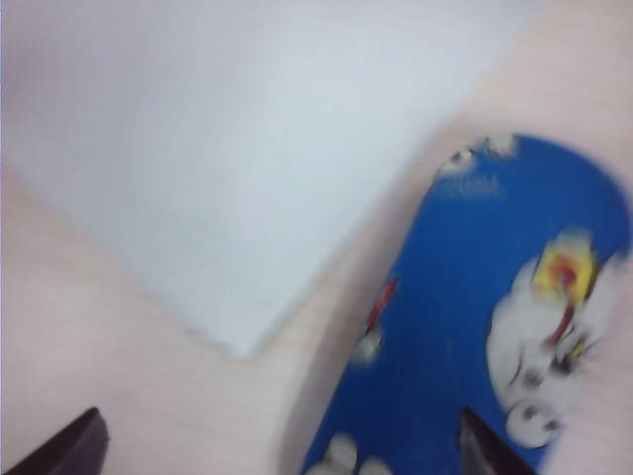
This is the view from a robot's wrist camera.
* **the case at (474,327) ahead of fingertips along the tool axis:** 3.8 centimeters.
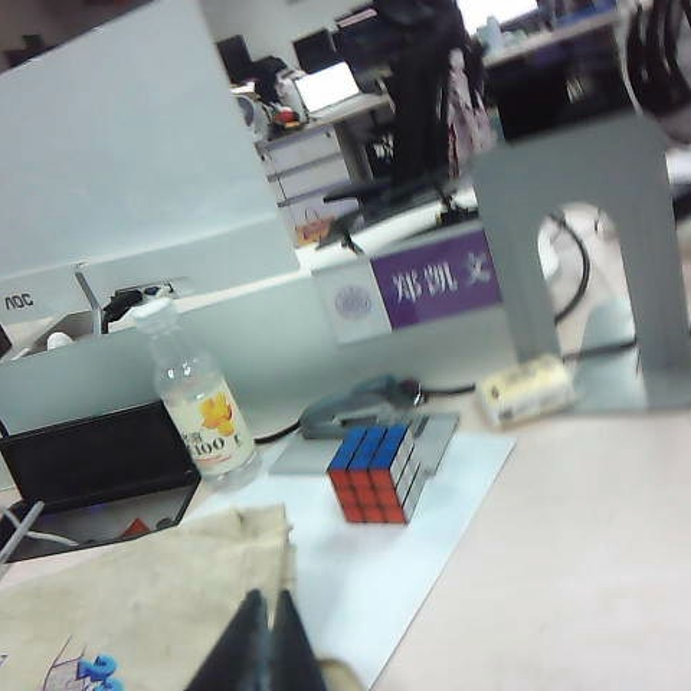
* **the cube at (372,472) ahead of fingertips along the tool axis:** 33.5 centimeters.
